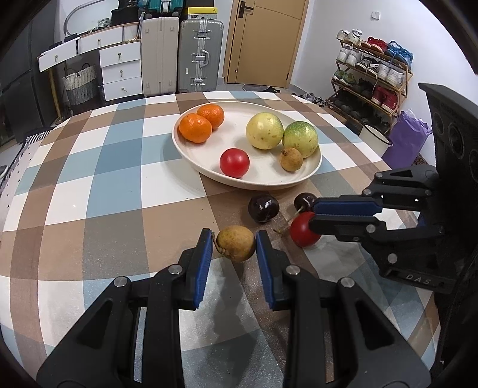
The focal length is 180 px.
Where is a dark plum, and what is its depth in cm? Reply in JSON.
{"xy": [263, 208], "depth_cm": 17.5}
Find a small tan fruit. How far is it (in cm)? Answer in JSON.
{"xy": [291, 159], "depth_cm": 22.4}
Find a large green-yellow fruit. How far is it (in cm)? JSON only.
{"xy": [264, 129], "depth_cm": 23.3}
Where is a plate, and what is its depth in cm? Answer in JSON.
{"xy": [266, 174], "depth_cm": 23.3}
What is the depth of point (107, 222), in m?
0.157
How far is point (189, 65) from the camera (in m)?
1.328
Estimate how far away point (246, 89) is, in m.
2.050
